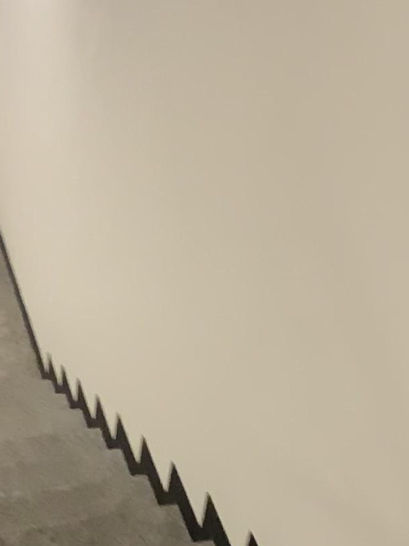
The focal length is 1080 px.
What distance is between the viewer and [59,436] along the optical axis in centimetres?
438

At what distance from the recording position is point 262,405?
278cm

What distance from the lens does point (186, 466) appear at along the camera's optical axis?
11.2 ft

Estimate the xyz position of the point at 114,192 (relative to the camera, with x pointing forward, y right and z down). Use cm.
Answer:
(400, -33, -29)

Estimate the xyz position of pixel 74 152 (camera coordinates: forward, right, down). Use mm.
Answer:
(4554, -545, -505)

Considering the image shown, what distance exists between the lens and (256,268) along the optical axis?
2.76 metres

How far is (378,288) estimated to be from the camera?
2.18 meters

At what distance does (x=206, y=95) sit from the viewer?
3.03m

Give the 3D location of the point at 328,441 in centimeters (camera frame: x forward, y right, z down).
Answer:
(243, 28, 38)

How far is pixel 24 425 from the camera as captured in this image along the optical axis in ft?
14.7

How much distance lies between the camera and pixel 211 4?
9.66 ft

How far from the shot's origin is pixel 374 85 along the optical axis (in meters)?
2.15
